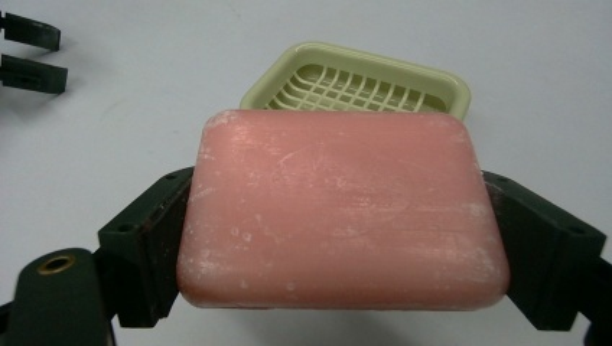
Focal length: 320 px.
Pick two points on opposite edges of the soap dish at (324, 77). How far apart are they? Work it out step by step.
True size ≈ 12.0 cm
Edges: (264, 74), (465, 84)
Size in the image = √((465 − 264)² + (84 − 74)²) = 201 px
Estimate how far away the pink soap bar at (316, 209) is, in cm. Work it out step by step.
True size ≈ 7.1 cm
Edges: (188, 208), (493, 212)
Size in the image = √((493 − 188)² + (212 − 208)²) = 305 px
Depth = focal length × true size ÷ size in the image = 320 × 7.1 ÷ 305 = 7.4 cm
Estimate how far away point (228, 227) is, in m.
0.07
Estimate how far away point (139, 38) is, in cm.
30.8
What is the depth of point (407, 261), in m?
0.07
